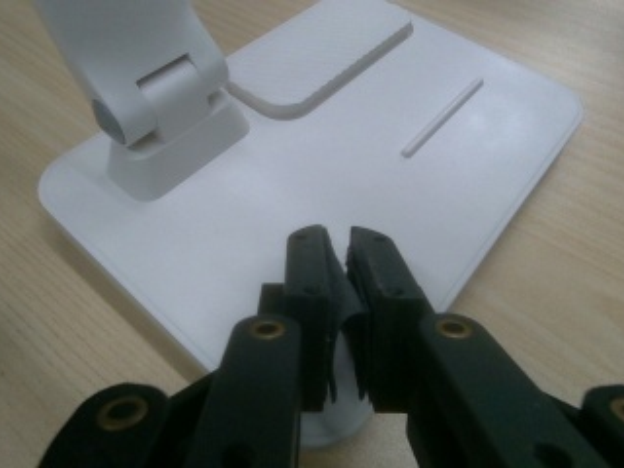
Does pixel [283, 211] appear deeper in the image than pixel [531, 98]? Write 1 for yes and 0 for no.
0
